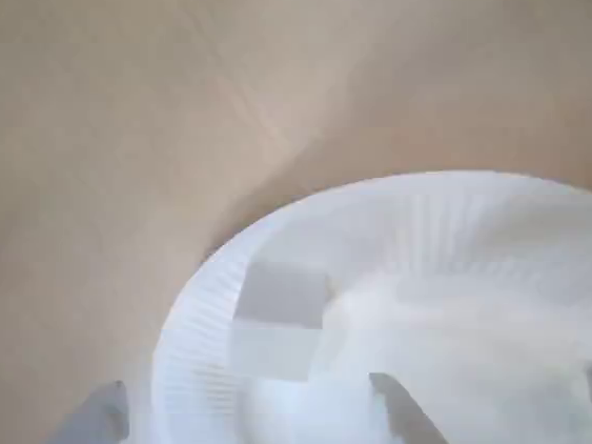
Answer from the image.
For pixel (28, 380) versus pixel (324, 202), closer to the camera is pixel (324, 202).
Measured point to point, pixel (324, 202) and pixel (292, 423) are 3.4 inches apart.
Seen from the camera, of pixel (292, 423) and pixel (244, 159) the further one is pixel (292, 423).
Of pixel (14, 307) and pixel (469, 443), the more distant from the viewpoint is pixel (14, 307).
